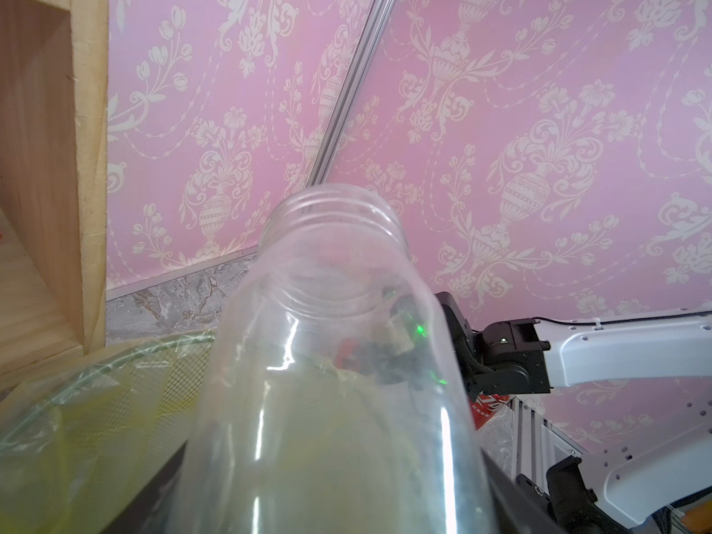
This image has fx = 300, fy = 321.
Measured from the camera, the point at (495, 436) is 25.6 inches away.
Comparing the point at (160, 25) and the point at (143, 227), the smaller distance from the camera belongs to the point at (160, 25).
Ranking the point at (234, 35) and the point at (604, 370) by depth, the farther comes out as the point at (234, 35).
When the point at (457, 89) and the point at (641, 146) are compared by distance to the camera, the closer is the point at (641, 146).
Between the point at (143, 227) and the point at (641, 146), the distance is 35.3 inches.
